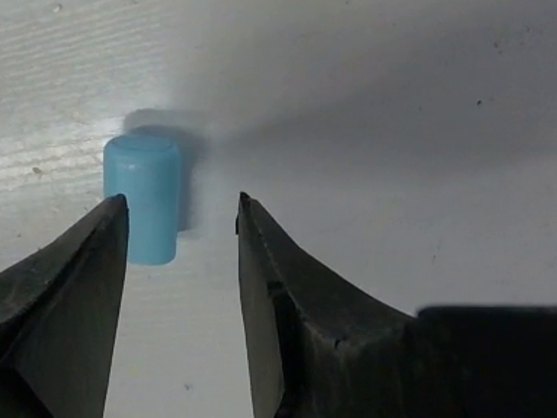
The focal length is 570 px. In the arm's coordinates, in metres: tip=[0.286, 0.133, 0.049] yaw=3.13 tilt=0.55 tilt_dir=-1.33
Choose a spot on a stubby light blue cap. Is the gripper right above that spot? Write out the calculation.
Stubby light blue cap: pixel (141, 162)
Spot straight below the gripper: (203, 158)
Gap right in the image ≈ -0.016 m
Gap up in the image ≈ 0.004 m
Image right, in the arm's axes = (cos(yaw), sin(yaw)) = (cos(3.13), sin(3.13)) = (-1.000, 0.012)
Image up, in the arm's axes = (-sin(yaw), cos(yaw)) = (-0.012, -1.000)
Move = gap right × image right + gap up × image up = -0.016 × (-1.000, 0.012) + 0.004 × (-0.012, -1.000) = (0.016, -0.004) m
New position = tip + move = (0.286, 0.133) + (0.016, -0.004) = (0.302, 0.129) m
Distance to move = √(0.016² + (-0.004)²) = 0.016 m
Lined up (within 0.02 m)? 0.016 < 0.02, so yes
